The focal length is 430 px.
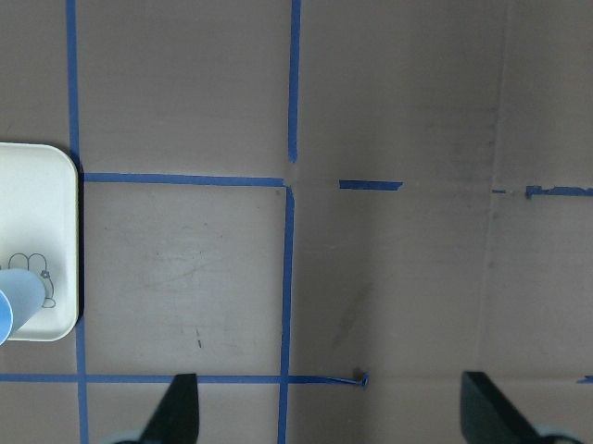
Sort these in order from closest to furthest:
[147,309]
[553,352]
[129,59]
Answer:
[129,59], [147,309], [553,352]

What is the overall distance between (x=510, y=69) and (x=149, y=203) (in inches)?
17.29

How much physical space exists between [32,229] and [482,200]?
1.693 feet

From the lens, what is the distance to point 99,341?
50.2 cm

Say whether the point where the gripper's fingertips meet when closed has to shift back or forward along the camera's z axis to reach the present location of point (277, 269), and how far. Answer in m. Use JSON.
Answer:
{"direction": "forward", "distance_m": 0.342}

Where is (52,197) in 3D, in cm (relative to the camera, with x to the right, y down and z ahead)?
(-27.5, -2.7, 47.4)

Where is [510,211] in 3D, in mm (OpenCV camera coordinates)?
(251, -12, 510)

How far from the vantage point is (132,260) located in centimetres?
49.2

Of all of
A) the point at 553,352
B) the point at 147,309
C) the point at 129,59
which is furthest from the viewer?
the point at 553,352

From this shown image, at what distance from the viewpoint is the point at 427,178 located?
499 mm

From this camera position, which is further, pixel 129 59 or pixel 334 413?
pixel 334 413

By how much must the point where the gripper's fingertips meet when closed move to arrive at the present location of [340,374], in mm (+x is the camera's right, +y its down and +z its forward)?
(37, 128, 364)

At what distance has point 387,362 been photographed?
0.526 metres

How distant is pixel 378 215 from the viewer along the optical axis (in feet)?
1.645

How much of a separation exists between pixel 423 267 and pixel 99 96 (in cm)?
41.7

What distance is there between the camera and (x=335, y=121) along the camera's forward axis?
485 mm

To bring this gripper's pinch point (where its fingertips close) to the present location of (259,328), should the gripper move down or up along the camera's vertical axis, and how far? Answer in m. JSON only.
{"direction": "down", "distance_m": 0.069}

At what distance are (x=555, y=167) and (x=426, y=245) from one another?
0.178 m

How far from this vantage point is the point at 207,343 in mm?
510

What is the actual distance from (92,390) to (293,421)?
24.4 centimetres

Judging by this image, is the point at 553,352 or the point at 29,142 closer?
the point at 29,142

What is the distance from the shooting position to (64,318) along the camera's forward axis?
0.491m

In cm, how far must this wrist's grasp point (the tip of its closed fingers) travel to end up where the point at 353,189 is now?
35.2

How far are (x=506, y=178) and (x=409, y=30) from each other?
8.10 inches

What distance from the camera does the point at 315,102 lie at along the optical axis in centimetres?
48.1

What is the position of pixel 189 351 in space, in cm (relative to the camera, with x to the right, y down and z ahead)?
(-13.2, 15.4, 51.0)

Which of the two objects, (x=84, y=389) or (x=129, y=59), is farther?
(x=84, y=389)
